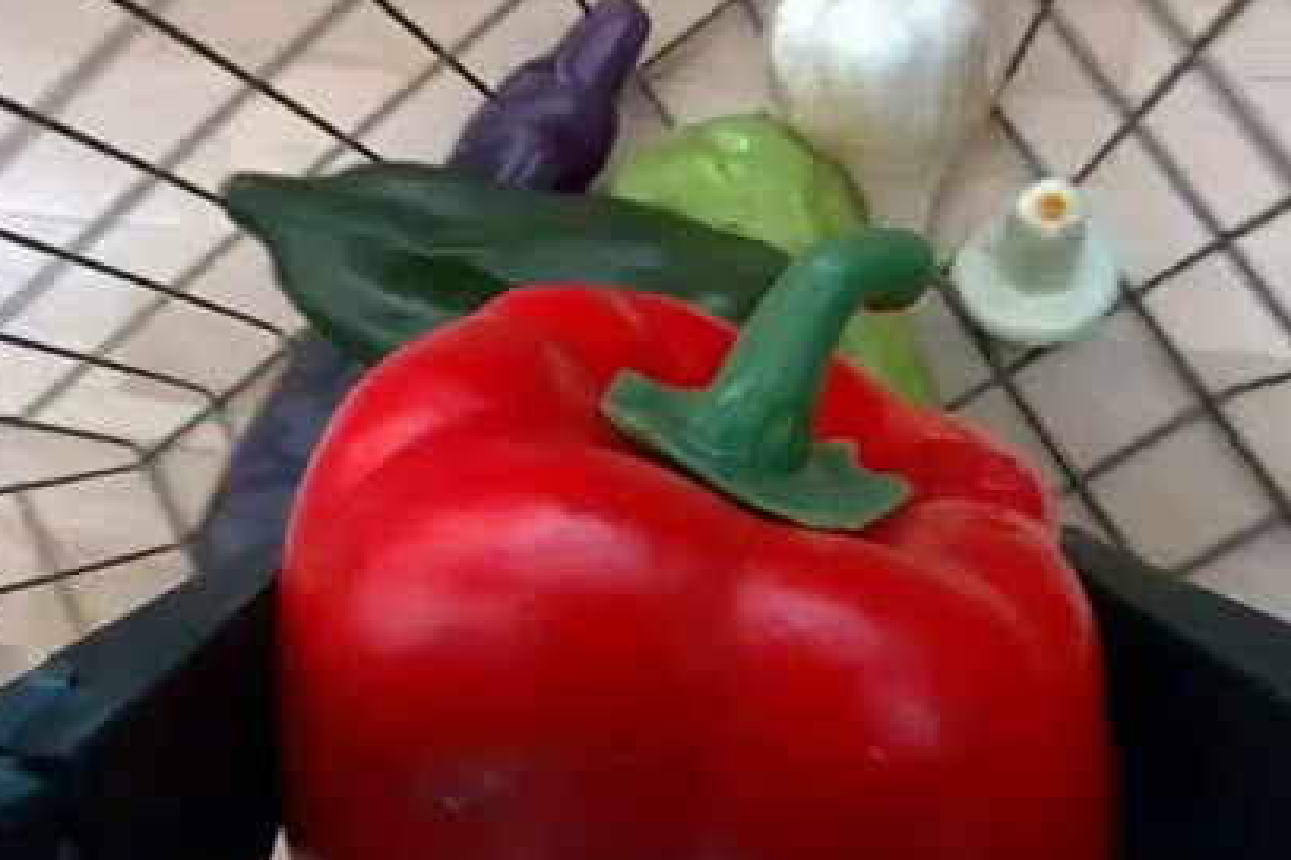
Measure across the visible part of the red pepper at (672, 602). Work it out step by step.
Real size ≈ 6.3 cm
Opposite edges: (283, 602), (1083, 602)
Apparent size = 1083 − 283 = 800 px
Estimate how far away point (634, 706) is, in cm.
7.0
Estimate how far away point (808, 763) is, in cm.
6.9
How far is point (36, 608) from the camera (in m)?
0.328
